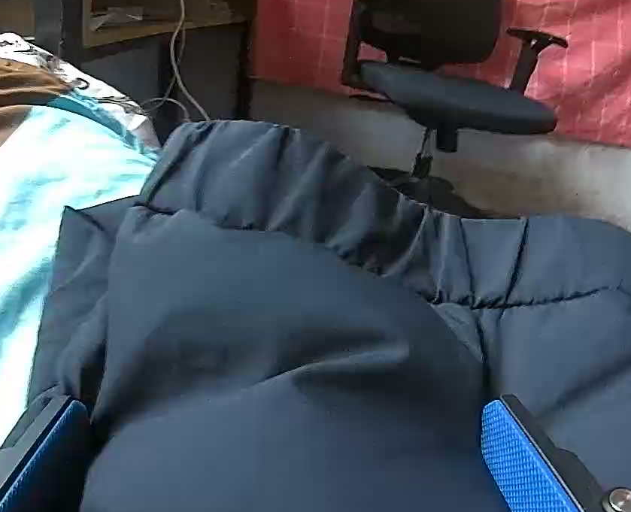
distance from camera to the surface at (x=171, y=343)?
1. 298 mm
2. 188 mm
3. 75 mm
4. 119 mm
4. 119 mm
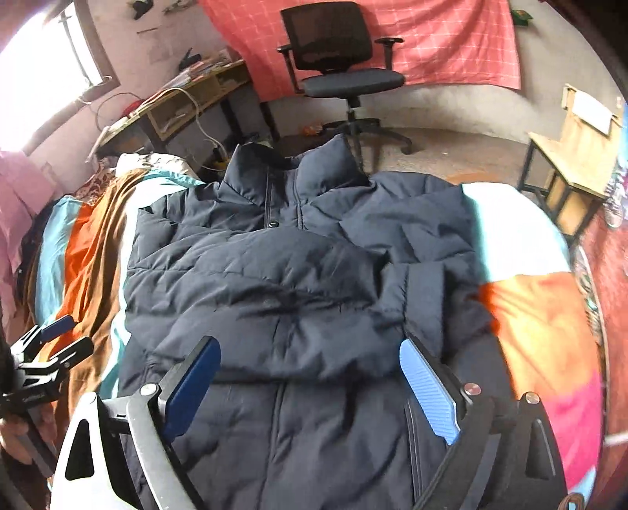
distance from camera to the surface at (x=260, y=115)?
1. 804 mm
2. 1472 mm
2. 1472 mm
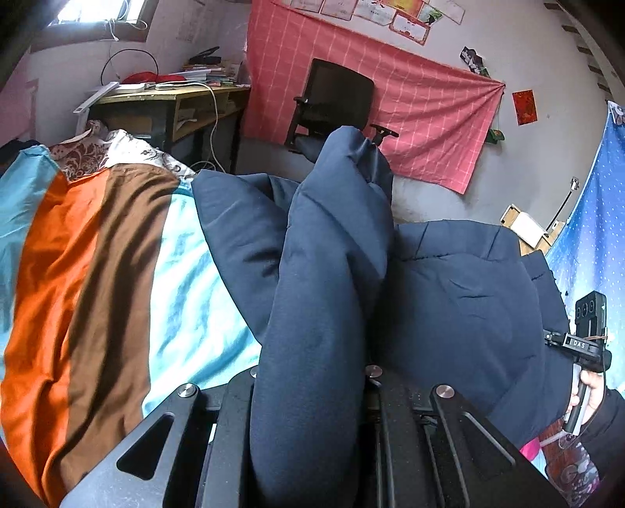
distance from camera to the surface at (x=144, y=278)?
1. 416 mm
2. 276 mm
2. 276 mm
